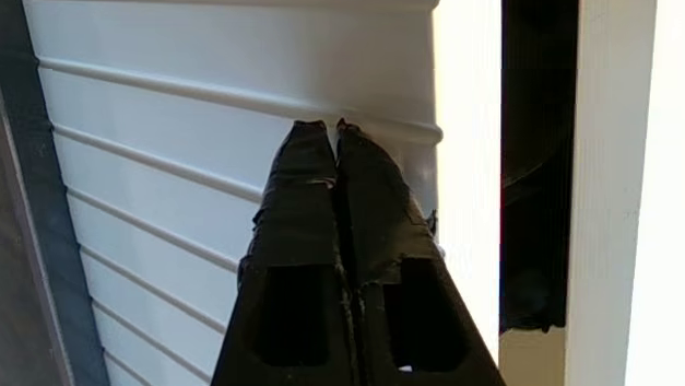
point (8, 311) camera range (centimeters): 49.4
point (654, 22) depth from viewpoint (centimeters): 16.2
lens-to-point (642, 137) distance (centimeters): 17.1
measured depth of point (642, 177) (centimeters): 17.5
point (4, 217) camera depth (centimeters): 47.7
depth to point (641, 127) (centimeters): 17.1
